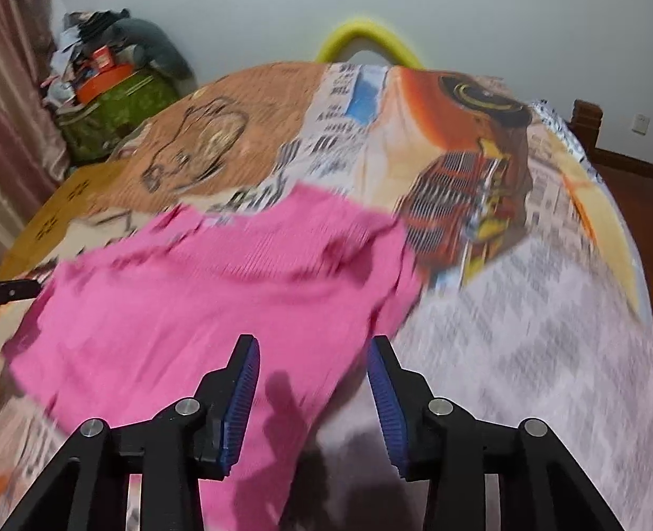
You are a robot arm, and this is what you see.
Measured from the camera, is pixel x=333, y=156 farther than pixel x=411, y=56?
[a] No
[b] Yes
[a]
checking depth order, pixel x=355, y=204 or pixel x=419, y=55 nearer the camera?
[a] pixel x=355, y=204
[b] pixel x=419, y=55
[a]
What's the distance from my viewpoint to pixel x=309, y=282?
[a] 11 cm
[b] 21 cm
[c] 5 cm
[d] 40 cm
[b]
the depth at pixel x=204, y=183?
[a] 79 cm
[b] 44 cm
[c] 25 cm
[b]
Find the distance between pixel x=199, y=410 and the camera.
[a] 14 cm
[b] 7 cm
[b]
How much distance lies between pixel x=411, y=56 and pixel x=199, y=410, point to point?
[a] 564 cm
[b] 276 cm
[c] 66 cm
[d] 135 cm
[d]
